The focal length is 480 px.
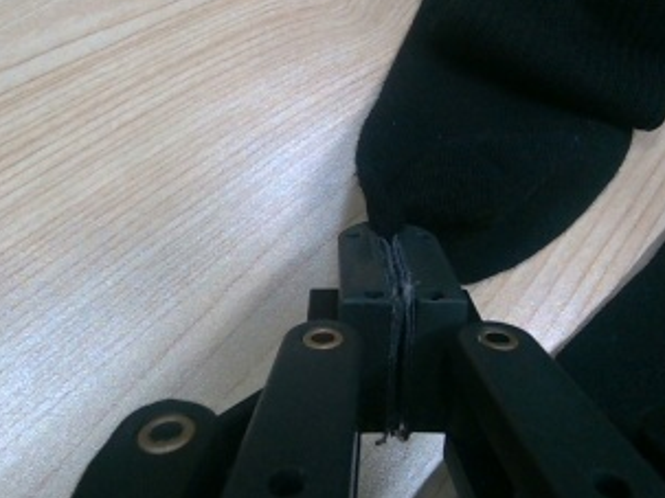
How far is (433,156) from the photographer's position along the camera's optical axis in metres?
0.116

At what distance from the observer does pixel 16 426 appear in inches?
3.77

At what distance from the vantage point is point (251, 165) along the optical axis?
12.9cm

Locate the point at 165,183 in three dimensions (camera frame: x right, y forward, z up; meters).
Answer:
(-0.043, 0.123, 0.017)

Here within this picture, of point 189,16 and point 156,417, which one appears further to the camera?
point 189,16

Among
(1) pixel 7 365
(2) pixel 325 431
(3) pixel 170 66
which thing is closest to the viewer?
(2) pixel 325 431

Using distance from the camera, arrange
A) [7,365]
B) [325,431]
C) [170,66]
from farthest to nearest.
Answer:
[170,66], [7,365], [325,431]

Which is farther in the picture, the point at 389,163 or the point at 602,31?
the point at 602,31

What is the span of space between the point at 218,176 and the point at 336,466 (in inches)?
3.61

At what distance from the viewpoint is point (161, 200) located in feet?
0.396

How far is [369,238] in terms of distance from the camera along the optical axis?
10.1 cm

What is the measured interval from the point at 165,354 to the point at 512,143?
99 millimetres

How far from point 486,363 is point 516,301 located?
0.061 meters

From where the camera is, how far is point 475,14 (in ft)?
0.479

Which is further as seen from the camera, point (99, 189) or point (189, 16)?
point (189, 16)

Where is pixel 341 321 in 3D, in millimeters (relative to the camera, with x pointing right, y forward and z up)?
(1, 80, -12)

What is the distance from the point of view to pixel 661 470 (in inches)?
2.13

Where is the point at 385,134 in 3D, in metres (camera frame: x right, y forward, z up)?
(0.014, 0.123, 0.030)

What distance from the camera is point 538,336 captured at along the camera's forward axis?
0.392ft

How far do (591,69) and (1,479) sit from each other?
0.615 feet

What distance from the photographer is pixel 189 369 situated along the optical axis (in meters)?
0.105

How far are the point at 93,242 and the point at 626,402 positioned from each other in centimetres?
12.8
